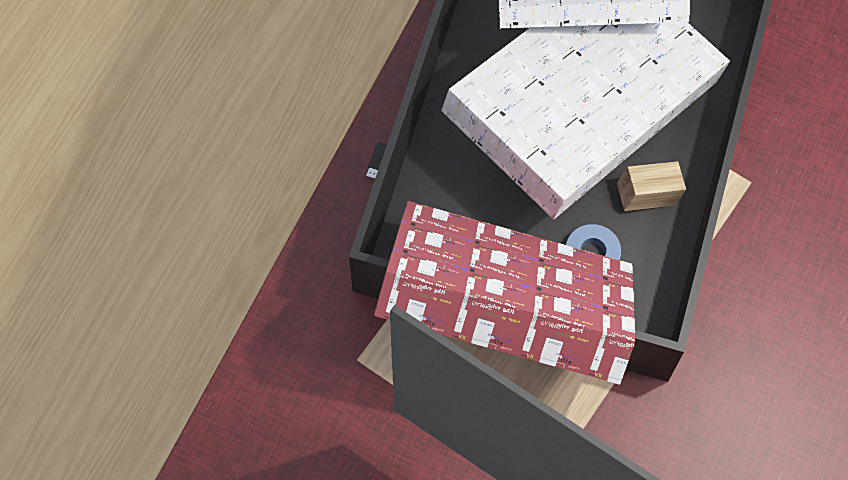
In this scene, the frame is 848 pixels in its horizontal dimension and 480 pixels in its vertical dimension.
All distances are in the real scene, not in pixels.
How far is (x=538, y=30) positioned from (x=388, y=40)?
103.4cm

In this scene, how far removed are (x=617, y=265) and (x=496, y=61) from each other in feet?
0.939

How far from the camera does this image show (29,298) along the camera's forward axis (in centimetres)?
274.0

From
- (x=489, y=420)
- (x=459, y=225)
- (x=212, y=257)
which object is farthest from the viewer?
(x=212, y=257)

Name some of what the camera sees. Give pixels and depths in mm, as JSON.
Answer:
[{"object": "block", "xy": [651, 186], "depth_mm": 1924}, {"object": "USB stick", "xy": [376, 160], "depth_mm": 1989}]

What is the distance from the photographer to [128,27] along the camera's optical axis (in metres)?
2.939

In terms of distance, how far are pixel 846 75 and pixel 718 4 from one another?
0.628ft

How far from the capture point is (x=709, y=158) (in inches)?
78.67

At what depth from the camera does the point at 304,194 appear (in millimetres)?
2816

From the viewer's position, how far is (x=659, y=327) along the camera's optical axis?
75.37 inches

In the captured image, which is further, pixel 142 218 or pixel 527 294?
pixel 142 218

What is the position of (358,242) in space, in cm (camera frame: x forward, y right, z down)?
(182.7, -7.6, 0.3)

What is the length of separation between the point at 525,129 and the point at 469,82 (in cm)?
8.9

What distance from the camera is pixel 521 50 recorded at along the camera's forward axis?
190.8 cm

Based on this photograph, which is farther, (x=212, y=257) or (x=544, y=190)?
(x=212, y=257)

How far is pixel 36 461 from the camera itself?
2.634 metres

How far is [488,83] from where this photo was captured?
187.8cm

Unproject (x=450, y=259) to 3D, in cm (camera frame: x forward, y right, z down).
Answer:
(178.2, 3.0, 2.2)
